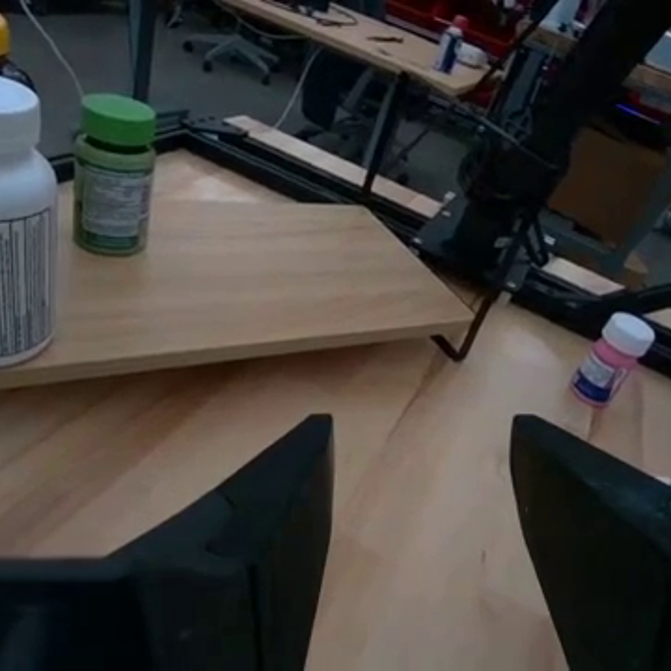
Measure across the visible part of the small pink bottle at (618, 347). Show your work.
Actual size ≈ 8.4 cm
Opposite edges: (584, 401), (638, 319)
Size in pixels = √((638 − 584)² + (401 − 319)²) = 98 px
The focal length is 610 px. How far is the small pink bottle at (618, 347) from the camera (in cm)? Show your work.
Depth = focal length × actual size / size in pixels = 610 × 8.4 / 98 = 52.3 cm
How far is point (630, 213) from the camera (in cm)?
221.0
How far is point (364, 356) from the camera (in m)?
0.484
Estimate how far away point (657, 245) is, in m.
3.417
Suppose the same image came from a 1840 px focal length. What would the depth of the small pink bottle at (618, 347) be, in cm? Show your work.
Depth = focal length × actual size / size in pixels = 1840 × 8.4 / 98 = 157.7 cm
